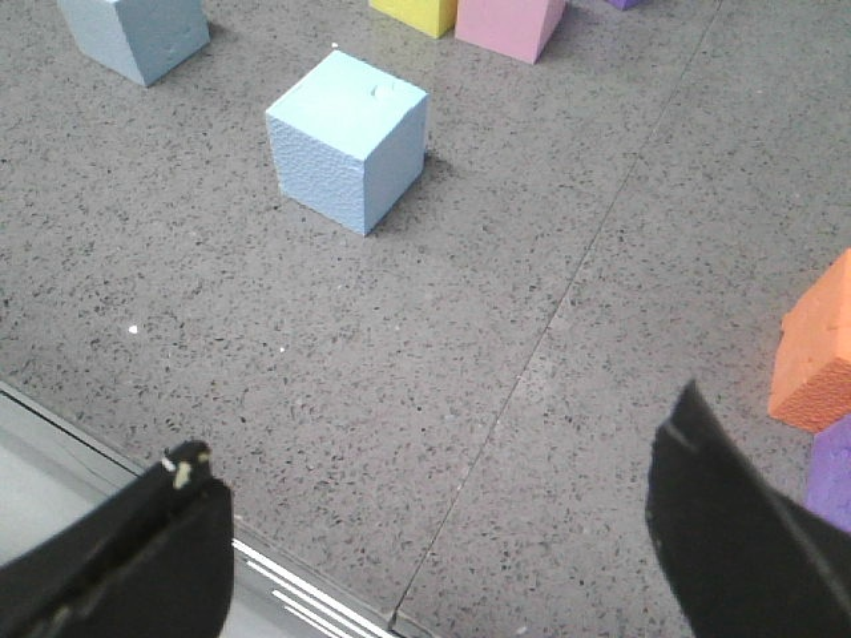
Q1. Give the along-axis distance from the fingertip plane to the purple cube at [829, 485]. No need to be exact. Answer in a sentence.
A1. Along the gripper's pointing direction, the purple cube at [829, 485] lies ahead of the fingertips by 14 centimeters.

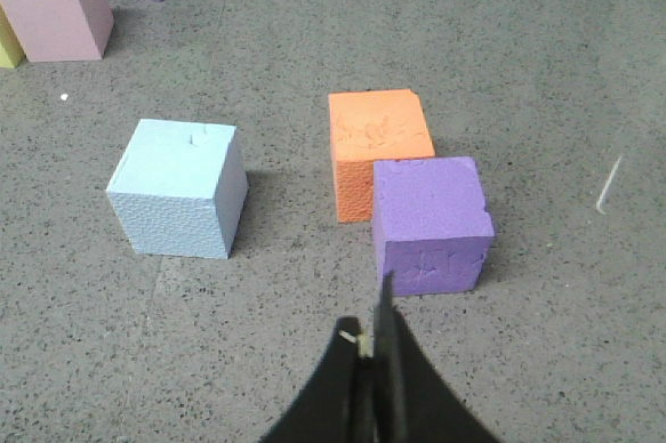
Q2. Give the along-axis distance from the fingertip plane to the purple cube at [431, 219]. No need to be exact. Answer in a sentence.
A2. Along the gripper's pointing direction, the purple cube at [431, 219] lies ahead of the fingertips by 18 centimeters.

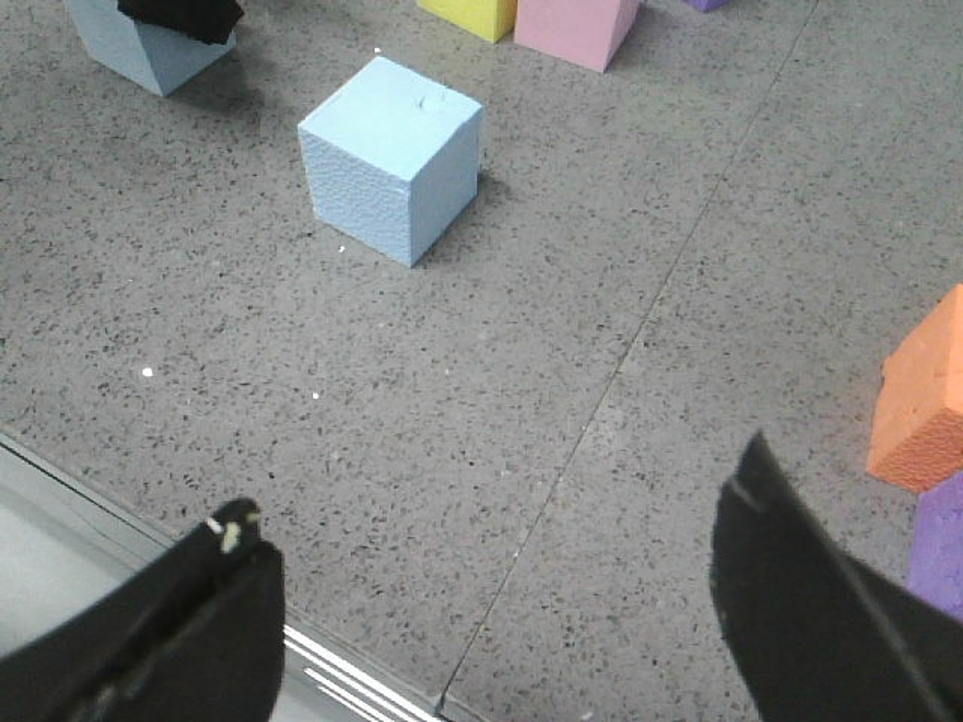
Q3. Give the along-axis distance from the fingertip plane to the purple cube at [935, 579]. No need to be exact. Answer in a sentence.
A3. Along the gripper's pointing direction, the purple cube at [935, 579] lies ahead of the fingertips by 13 centimeters.

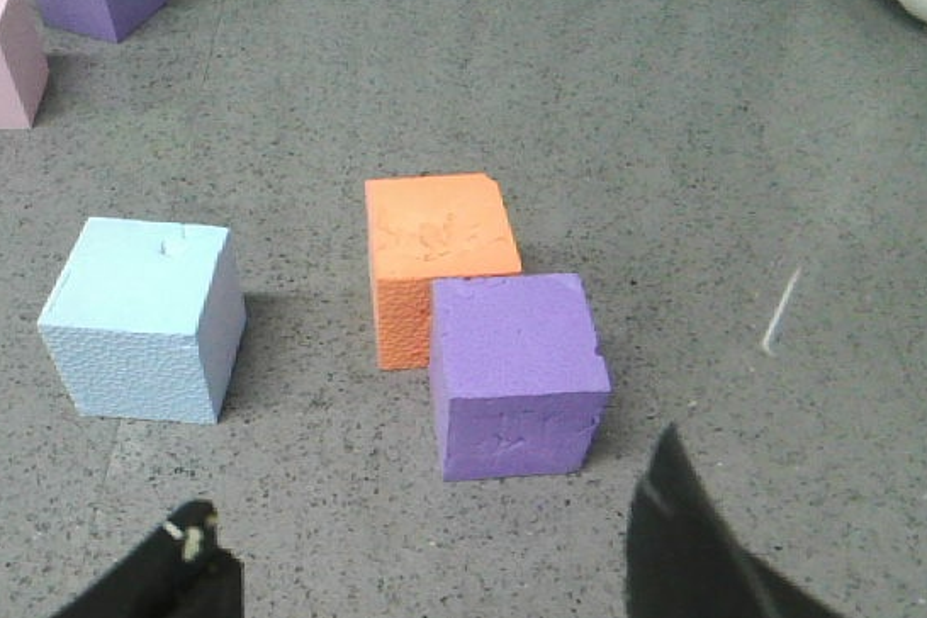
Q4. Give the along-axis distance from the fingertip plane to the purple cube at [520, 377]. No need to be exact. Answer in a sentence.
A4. Along the gripper's pointing direction, the purple cube at [520, 377] lies ahead of the fingertips by 18 centimeters.

